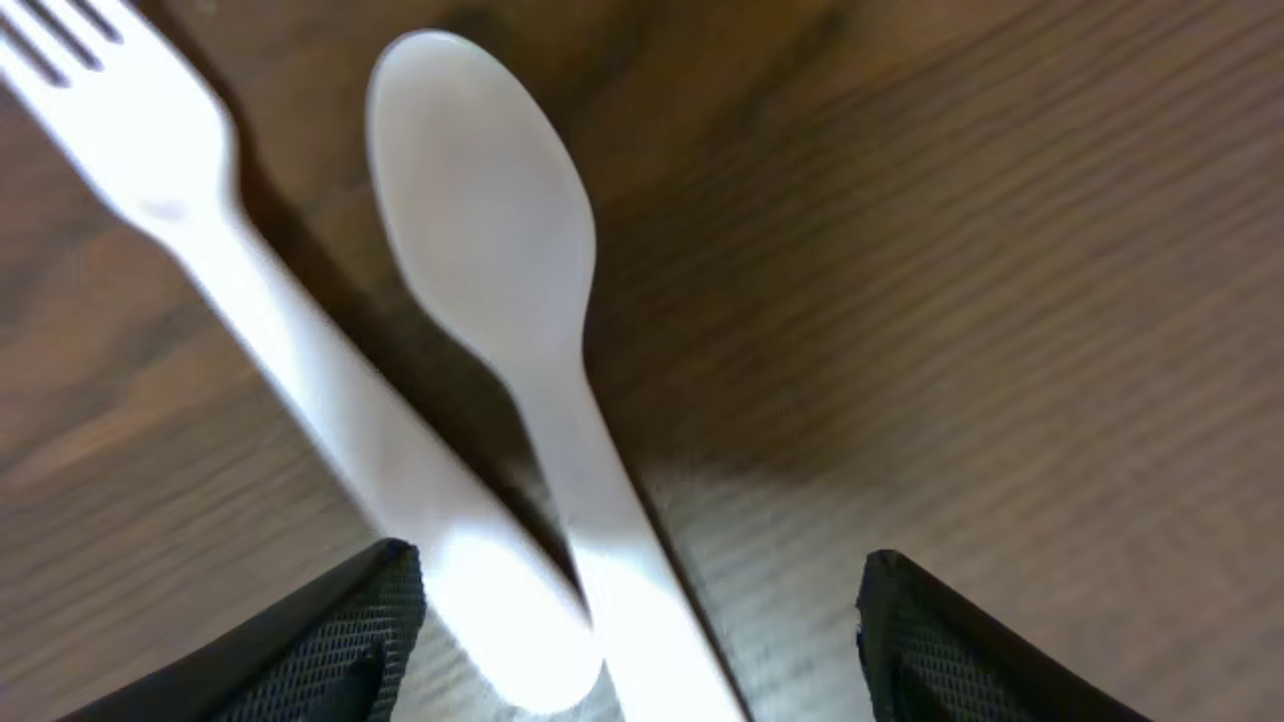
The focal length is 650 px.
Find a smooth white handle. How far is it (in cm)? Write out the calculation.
Pixel: (502, 598)
Edges: (348, 488), (427, 430)
Span in the image = √((427 − 348)² + (488 − 430)²) = 98 px
Actual span ≈ 1.8 cm
Distance = focal length × actual span / span in the image = 650 × 1.8 / 98 = 11.9 cm
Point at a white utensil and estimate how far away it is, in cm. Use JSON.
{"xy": [484, 201], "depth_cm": 11.3}
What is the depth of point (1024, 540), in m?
0.121
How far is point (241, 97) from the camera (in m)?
0.113
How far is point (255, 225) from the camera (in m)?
0.115
